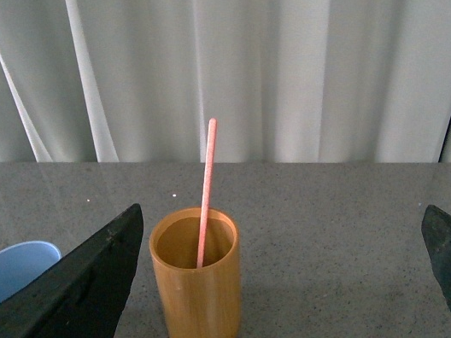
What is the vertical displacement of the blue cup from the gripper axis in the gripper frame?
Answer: 20.4 centimeters down.
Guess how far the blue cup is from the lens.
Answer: Approx. 32.7 centimeters.
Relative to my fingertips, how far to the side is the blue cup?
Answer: 23.7 centimeters to the left.
